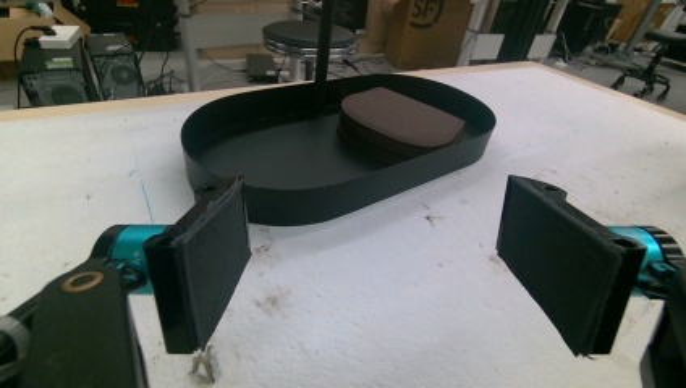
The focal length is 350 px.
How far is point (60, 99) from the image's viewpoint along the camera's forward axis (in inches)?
44.33

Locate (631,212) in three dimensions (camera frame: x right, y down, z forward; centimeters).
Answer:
(23.8, 1.5, 28.7)

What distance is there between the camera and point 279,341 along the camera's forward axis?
16.7cm

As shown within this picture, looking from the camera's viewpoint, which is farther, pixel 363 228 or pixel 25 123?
pixel 25 123

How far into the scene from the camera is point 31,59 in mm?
1121

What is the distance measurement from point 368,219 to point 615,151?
31.9 cm

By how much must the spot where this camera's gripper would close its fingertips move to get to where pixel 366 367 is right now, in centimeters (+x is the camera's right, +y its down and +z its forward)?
(0.1, 7.3, 4.8)

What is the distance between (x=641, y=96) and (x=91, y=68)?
3.661 meters

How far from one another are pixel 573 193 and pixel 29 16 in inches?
90.67

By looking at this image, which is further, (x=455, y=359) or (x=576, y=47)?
(x=576, y=47)

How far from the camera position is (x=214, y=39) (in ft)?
5.487

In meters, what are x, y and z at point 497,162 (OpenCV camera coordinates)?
(0.145, -0.030, 0.330)

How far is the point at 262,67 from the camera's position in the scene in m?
2.202

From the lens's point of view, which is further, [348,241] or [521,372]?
[348,241]

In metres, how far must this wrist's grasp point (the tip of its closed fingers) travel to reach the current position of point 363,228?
0.124

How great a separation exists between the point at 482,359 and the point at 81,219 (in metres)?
0.244

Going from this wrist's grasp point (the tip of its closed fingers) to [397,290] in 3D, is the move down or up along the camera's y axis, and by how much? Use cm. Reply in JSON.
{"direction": "down", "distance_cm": 4.7}

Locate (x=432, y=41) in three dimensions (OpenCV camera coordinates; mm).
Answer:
(657, -1123, 2567)

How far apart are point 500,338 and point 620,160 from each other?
29.7 centimetres

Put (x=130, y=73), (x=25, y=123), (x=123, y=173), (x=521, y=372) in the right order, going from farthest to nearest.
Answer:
(x=130, y=73) → (x=25, y=123) → (x=123, y=173) → (x=521, y=372)

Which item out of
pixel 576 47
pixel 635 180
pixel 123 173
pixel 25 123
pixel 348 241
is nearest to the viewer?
pixel 348 241

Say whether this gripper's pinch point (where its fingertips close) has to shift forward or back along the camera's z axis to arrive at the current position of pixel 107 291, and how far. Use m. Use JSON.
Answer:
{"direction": "back", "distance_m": 0.055}

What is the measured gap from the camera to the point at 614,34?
3767 mm

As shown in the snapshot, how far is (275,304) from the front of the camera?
183 mm

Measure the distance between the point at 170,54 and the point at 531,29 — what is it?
2154mm

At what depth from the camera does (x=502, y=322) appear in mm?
189

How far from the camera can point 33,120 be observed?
30.4 cm
